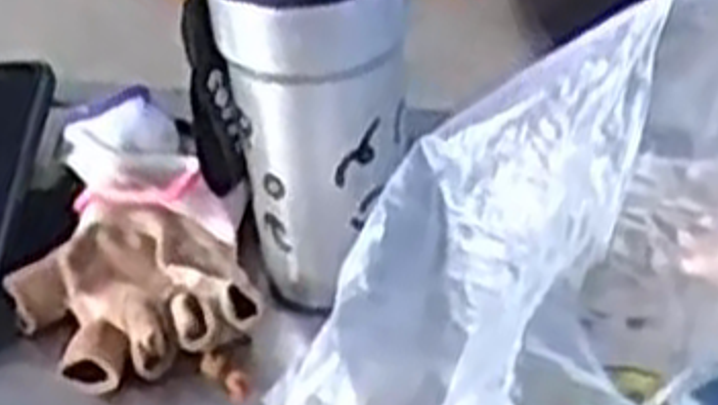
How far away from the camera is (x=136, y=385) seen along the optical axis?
2.302 ft

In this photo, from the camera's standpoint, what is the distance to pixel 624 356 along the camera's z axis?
0.70 meters

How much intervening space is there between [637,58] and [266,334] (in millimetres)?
229

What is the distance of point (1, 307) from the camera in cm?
74.5

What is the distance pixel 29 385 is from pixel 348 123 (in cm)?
18.3

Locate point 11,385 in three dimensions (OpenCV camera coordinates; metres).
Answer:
(-0.154, 0.081, 0.717)

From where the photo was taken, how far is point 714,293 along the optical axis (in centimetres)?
70.8

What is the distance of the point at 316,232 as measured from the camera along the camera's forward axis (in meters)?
0.71

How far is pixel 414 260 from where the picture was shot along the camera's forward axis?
670mm

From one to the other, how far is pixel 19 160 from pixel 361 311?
0.22 m

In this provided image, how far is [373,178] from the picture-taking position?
702mm

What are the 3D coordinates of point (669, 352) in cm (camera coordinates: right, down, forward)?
(13.4, 6.5, 69.4)

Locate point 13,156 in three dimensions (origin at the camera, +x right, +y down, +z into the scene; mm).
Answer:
(-166, -22, 788)

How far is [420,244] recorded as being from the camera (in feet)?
2.20

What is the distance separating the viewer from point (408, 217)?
669 mm

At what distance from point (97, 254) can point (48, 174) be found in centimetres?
9.7
